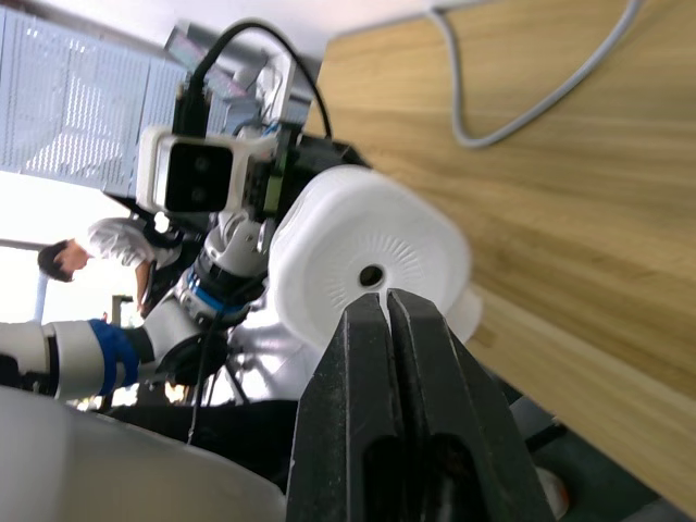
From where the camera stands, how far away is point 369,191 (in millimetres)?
117

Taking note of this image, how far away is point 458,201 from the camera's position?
0.39m

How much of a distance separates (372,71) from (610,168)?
14.53 inches

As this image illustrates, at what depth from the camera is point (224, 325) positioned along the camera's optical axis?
0.38 meters

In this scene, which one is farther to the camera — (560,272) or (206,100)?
(560,272)

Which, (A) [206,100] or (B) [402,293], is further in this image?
(A) [206,100]

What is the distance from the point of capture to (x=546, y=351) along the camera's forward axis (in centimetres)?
29.2

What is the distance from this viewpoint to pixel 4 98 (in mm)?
1257

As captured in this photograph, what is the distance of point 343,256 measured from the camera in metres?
0.12

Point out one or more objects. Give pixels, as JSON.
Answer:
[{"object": "person", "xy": [75, 256]}]

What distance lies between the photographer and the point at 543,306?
0.30 m

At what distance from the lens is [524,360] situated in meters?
0.30

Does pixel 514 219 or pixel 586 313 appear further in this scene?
pixel 514 219

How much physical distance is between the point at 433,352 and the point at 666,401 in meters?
0.24

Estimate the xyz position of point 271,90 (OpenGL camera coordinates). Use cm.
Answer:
(-17.1, 39.2, -95.9)

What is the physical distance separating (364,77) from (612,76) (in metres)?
0.35

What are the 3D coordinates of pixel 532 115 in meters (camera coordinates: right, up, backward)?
(0.146, 0.114, -0.325)

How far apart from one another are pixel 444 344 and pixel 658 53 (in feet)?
0.96
